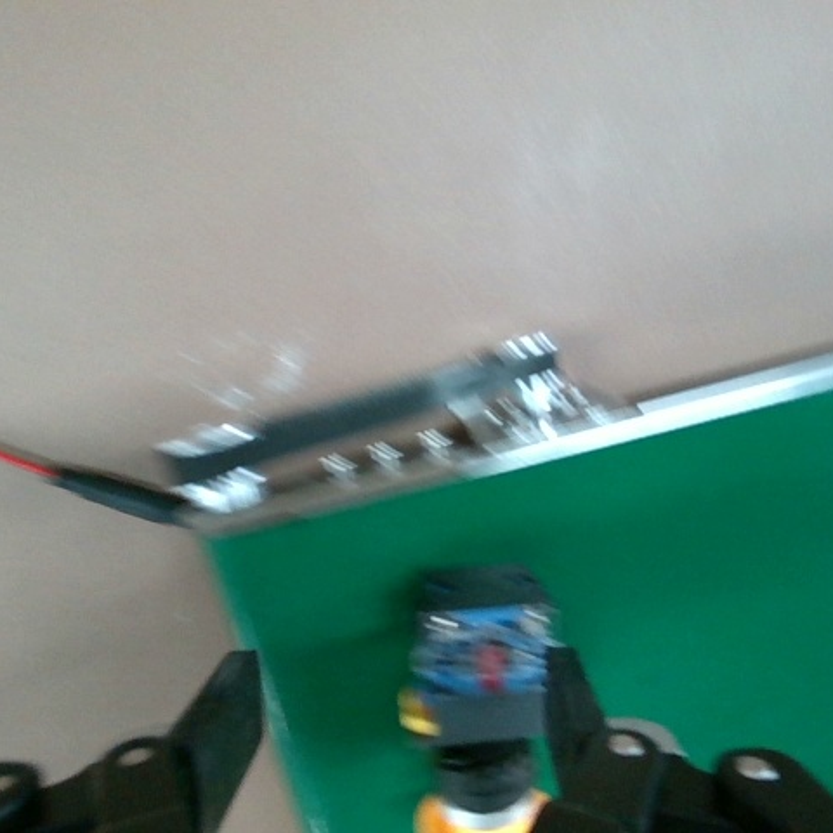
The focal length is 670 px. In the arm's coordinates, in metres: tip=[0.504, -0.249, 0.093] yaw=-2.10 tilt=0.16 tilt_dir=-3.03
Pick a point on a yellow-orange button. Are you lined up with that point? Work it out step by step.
Yellow-orange button: at (419, 715)
Where the gripper would land: (399, 607)
Error right in the picture: about 0.004 m
Error up in the picture: about -0.020 m
Picture right, in the arm's axes = (cos(yaw), sin(yaw)) = (cos(-2.10), sin(-2.10)) = (-0.505, -0.863)
Picture up, in the arm's axes = (-sin(yaw), cos(yaw)) = (0.863, -0.505)
Move = error right * picture right + error up * picture up = 0.004 * (-0.505, -0.863) + (-0.020) * (0.863, -0.505) = (-0.019, 0.007) m
New position = tip + move = (0.504, -0.249) + (-0.019, 0.007) = (0.485, -0.242) m
Length of the move = sqrt((-0.019)^2 + 0.007^2) = 0.02025 m
Lined up (within 0.02 m)? 0.02025 >= 0.02, so no
